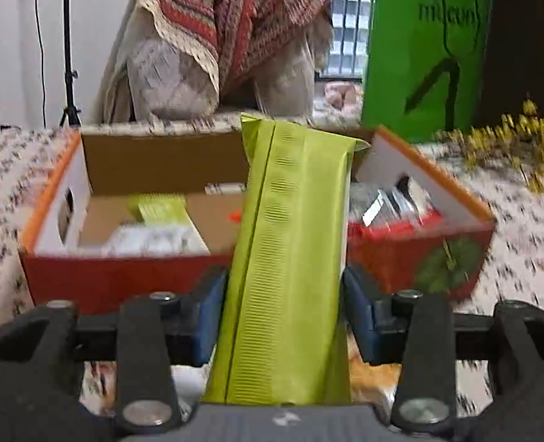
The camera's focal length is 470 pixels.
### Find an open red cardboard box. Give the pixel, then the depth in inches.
115,275, 10.8 inches

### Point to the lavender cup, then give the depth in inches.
Not visible

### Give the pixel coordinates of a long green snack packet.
289,243

